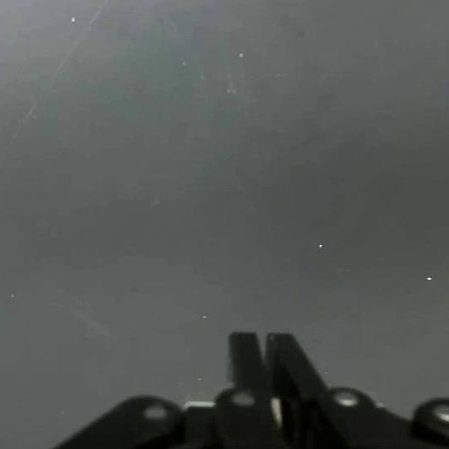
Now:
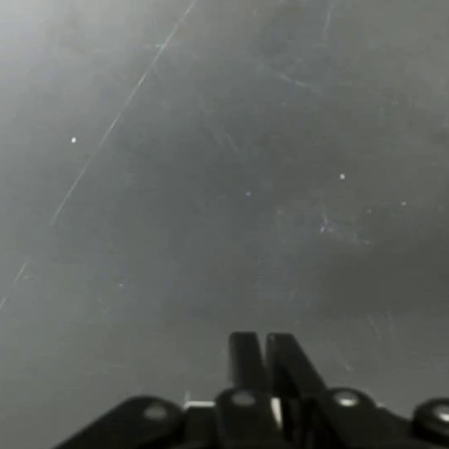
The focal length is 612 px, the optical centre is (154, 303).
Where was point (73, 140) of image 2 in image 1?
[72, 20]
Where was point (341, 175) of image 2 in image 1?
[241, 55]
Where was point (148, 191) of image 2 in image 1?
[119, 59]
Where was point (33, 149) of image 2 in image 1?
[45, 25]
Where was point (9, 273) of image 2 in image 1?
[21, 113]
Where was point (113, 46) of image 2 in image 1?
out of view
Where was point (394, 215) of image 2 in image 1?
[272, 84]
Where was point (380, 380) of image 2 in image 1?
[262, 199]
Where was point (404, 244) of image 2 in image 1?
[278, 103]
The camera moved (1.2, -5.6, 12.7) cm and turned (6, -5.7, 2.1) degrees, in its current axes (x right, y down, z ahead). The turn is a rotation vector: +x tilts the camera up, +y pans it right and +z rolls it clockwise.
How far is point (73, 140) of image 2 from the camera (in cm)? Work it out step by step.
Same point in image 1: (72, 20)
Lens distortion: small
Without the rotation = (72, 20) rotated by (-6, 5.7, -2.1) degrees = (127, 98)
Parallax in x = 127 - 73 = 54 px
Pixels from centre = 127 - 154 = -27 px
Depth = (focal length * move right - pixels from centre * move ahead) / parallax = (612 * 1.2 - (-27) * 12.7) / 54 = (734.4 - (-342.9)) / 54 = 1077.3 / 54 = 19.9 cm
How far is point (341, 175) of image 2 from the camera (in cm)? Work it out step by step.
Same point in image 1: (241, 55)
Lens distortion: small
Without the rotation = (241, 55) rotated by (-6, 5.7, -2.1) degrees = (292, 119)
Parallax in y = 119 - 175 = -56 px
Pixels from centre = 119 - 303 = -184 px
Depth = (focal length * move down - pixels from centre * move ahead) / parallax = (612 * (-5.6) - (-184) * 12.7) / (-56) = (-3427.2 - (-2336.8)) / (-56) = -1090.4 / (-56) = 19.5 cm
